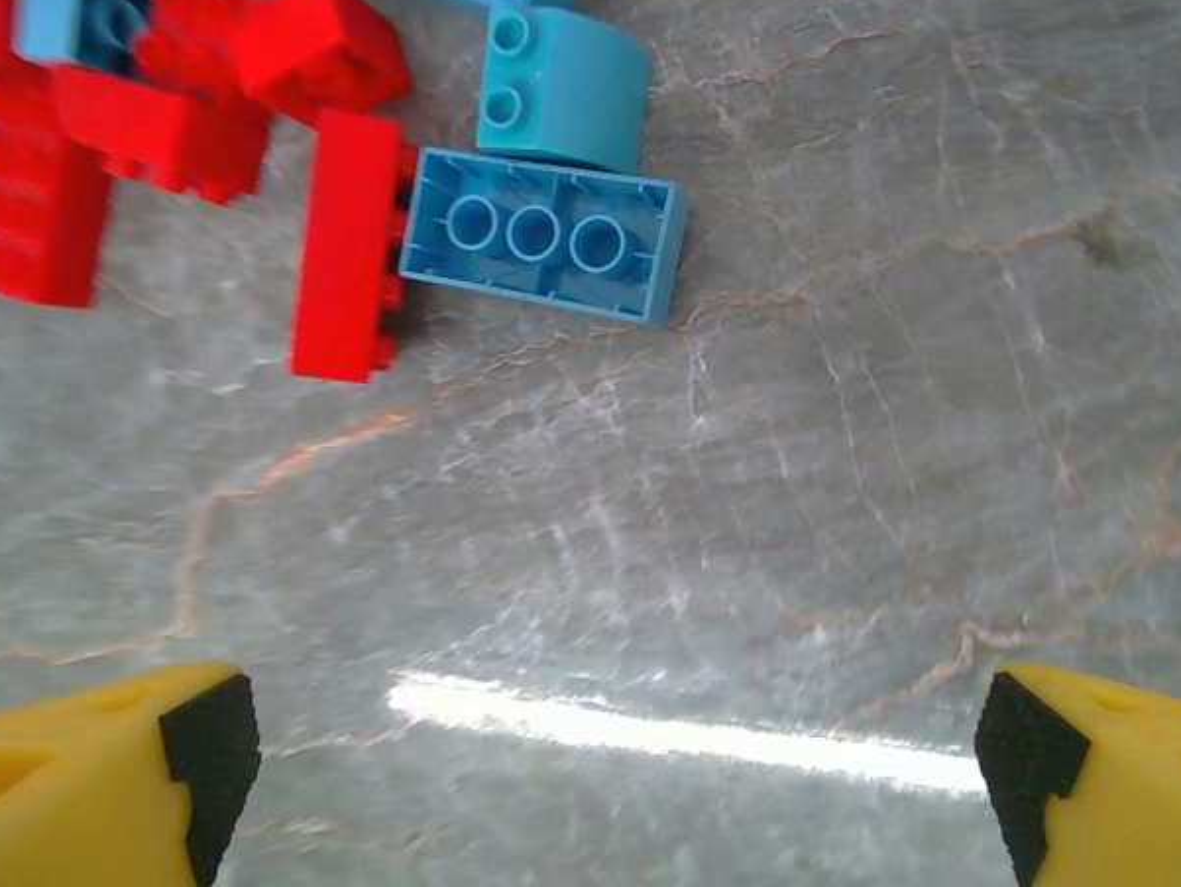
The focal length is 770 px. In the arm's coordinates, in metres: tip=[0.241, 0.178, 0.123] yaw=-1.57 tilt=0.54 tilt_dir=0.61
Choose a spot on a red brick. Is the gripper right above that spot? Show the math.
Red brick: at (352, 242)
Going straight down, the gripper lands at: (750, 544)
Gap right in the picture ≈ -0.091 m
Gap up in the picture ≈ 0.074 m
Picture right, in the arm's axes = (cos(yaw), sin(yaw)) = (cos(-1.57), sin(-1.57)) = (0.001, -1.000)
Picture up, in the arm's axes = (-sin(yaw), cos(yaw)) = (1.000, 0.001)
Move = gap right × picture right + gap up × picture up = -0.091 × (0.001, -1.000) + 0.074 × (1.000, 0.001) = (0.074, 0.091) m
Goal = tip + move = (0.241, 0.178) + (0.074, 0.091) = (0.315, 0.269) m
Length of the move = √(0.074² + 0.091²) = 0.117 m
Lined up (within 0.02 m)? 0.117 ≥ 0.02, so no
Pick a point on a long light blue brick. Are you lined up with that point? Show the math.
Long light blue brick: at (537, 233)
Going straight down, the gripper lands at: (750, 544)
Gap right in the picture ≈ -0.049 m
Gap up in the picture ≈ 0.076 m
Picture right, in the arm's axes = (cos(yaw), sin(yaw)) = (cos(-1.57), sin(-1.57)) = (0.001, -1.000)
Picture up, in the arm's axes = (-sin(yaw), cos(yaw)) = (1.000, 0.001)
Move = gap right × picture right + gap up × picture up = -0.049 × (0.001, -1.000) + 0.076 × (1.000, 0.001) = (0.076, 0.049) m
Goal = tip + move = (0.241, 0.178) + (0.076, 0.049) = (0.317, 0.227) m
Length of the move = √(0.076² + 0.049²) = 0.090 m
Lined up (within 0.02 m)? 0.090 ≥ 0.02, so no
